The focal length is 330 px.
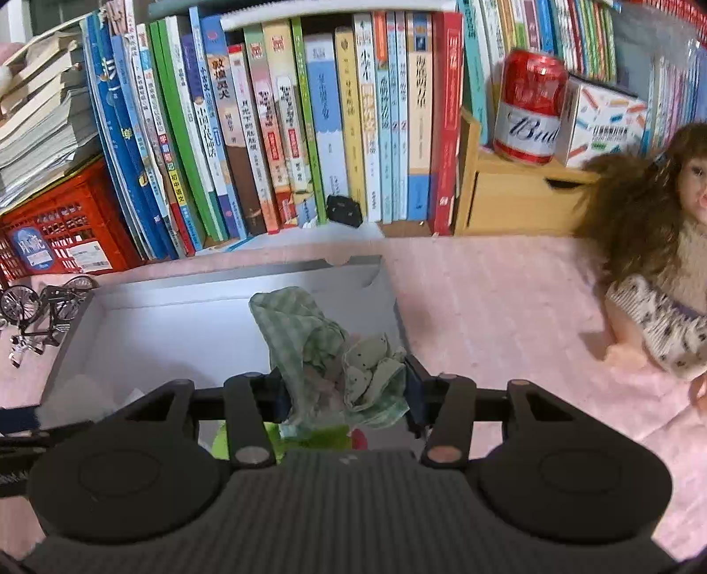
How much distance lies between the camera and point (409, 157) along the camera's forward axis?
322 millimetres

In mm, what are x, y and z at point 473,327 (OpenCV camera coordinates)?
(101, 38, 254)

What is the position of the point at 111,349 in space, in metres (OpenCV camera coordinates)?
(-0.224, 0.065, 0.247)

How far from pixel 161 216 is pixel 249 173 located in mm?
110

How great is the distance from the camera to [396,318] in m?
0.230

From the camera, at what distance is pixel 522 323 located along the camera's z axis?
0.825ft

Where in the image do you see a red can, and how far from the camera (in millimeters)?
(530, 110), 236 millimeters

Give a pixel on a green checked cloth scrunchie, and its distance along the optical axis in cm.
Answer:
(336, 349), 12.8 cm

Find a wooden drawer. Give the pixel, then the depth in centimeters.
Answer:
(508, 198), 30.9 centimeters

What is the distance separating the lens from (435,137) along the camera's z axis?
0.964 feet

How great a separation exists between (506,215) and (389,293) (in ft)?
0.576

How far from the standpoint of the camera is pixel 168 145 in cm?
26.9

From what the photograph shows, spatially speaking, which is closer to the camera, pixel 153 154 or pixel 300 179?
pixel 153 154

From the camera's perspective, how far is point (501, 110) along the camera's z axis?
0.857 feet

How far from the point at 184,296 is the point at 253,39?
246mm

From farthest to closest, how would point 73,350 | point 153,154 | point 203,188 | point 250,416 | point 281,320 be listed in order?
point 203,188 > point 153,154 > point 73,350 > point 281,320 > point 250,416

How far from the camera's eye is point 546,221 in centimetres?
32.2

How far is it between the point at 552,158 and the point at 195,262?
0.396 metres

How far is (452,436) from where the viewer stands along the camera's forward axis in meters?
0.063

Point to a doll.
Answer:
(654, 265)
